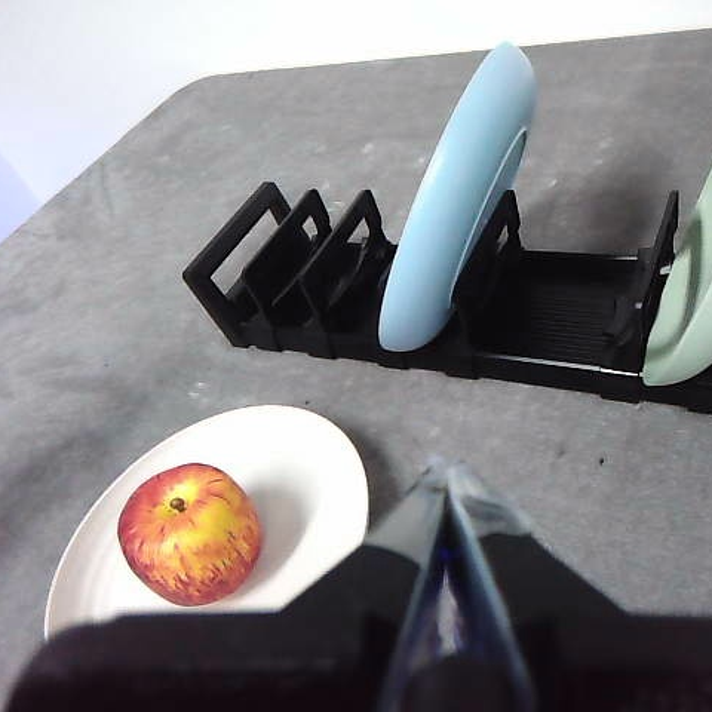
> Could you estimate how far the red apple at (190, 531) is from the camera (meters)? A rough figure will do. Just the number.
0.35
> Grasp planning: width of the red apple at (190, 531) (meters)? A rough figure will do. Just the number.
0.08
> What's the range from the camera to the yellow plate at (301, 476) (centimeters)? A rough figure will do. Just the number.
43
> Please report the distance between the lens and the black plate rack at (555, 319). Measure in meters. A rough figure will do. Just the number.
0.47
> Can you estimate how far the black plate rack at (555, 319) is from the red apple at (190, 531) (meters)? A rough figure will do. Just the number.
0.27
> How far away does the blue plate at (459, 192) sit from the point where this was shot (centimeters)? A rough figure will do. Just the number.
33
